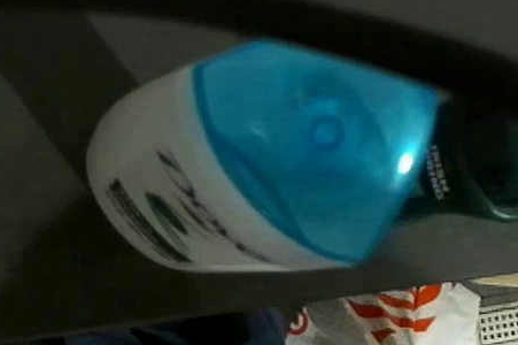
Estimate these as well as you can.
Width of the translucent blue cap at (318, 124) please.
Measured across, the translucent blue cap at (318, 124) comes to 4.3 centimeters.
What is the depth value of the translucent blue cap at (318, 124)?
The translucent blue cap at (318, 124) lies at roughly 15.4 centimeters from the camera.
